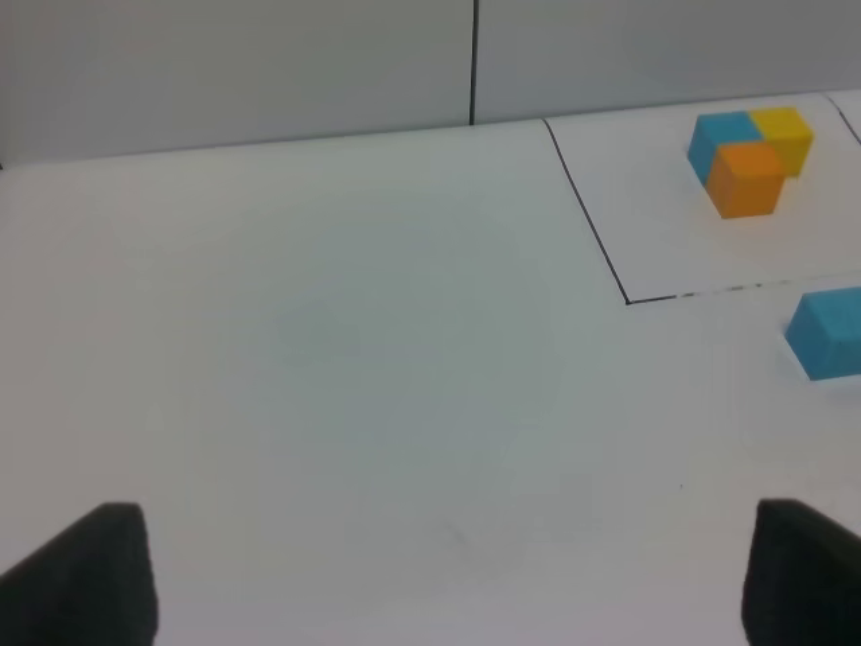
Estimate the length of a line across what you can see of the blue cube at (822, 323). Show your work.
Real size ≈ 5.5 cm
Edge pixels: (822, 291), (822, 380)
Apparent size = 380 − 291 = 89 px
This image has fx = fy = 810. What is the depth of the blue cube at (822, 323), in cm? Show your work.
Distance = focal length × real size / apparent size = 810 × 5.5 / 89 = 50.1 cm
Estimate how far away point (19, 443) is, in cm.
49.4
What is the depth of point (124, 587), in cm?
11.1
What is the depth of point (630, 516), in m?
0.45
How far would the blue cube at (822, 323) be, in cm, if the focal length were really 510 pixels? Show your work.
Distance = focal length × real size / apparent size = 510 × 5.5 / 89 = 31.5 cm
